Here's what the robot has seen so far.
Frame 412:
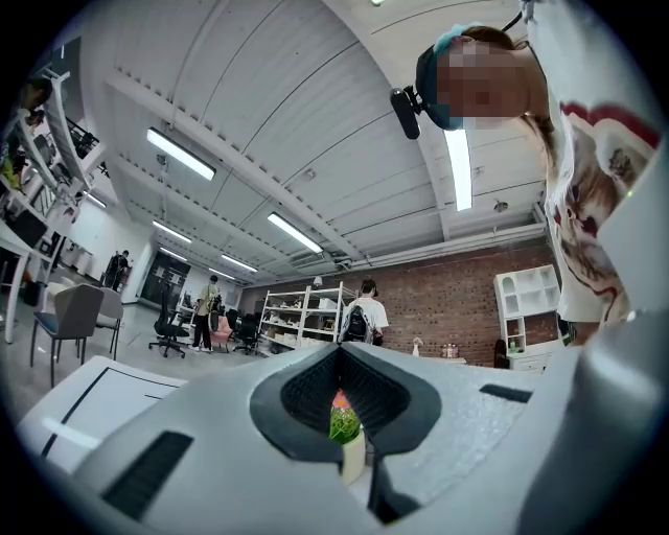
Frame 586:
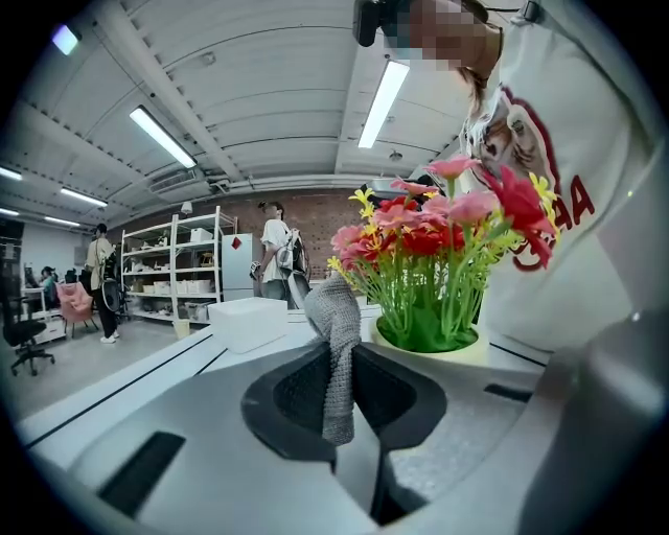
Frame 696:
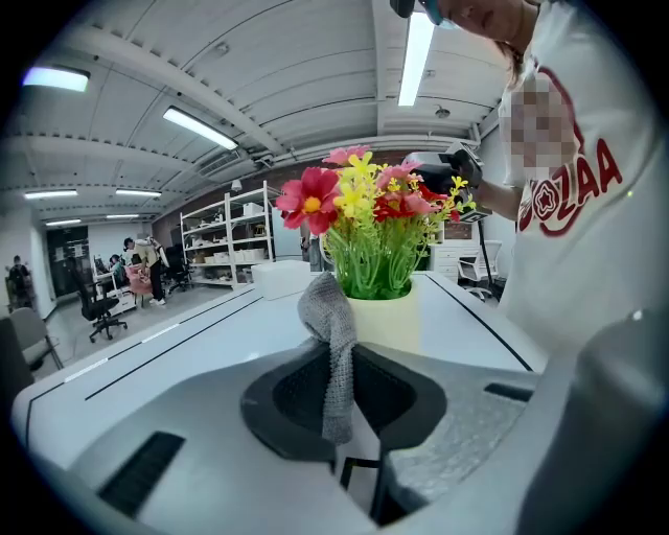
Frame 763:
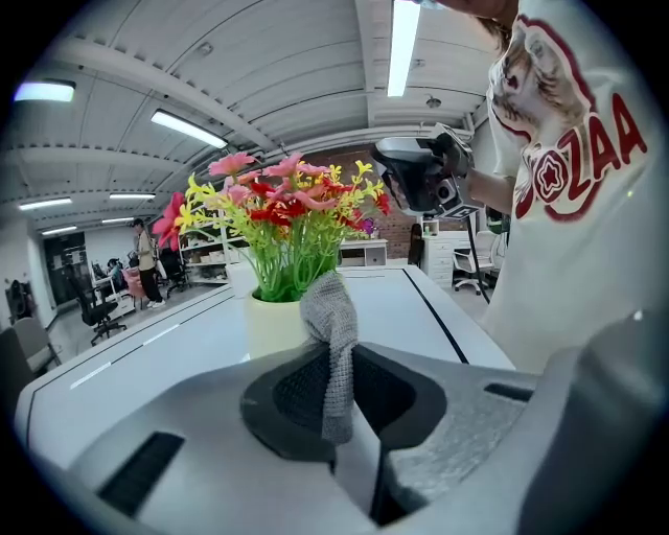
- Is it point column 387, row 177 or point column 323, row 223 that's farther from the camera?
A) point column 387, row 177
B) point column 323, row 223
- A
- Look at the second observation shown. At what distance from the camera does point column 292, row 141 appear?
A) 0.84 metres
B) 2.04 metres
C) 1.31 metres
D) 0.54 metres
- B
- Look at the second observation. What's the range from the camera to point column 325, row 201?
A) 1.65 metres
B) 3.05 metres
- B
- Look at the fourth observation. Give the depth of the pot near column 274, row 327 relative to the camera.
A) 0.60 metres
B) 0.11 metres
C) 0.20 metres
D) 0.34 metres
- B
